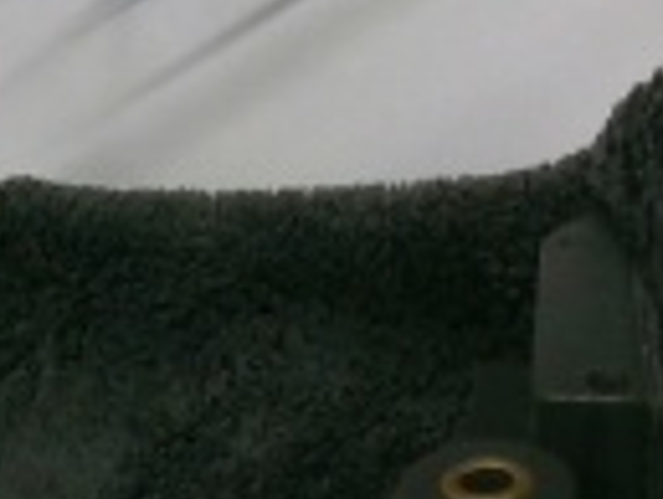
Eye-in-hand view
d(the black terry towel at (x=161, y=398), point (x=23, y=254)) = 3.6 centimetres.
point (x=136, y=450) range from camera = 16.7 centimetres.
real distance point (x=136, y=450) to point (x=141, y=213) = 4.0 centimetres.
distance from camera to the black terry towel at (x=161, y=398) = 17.3 centimetres.
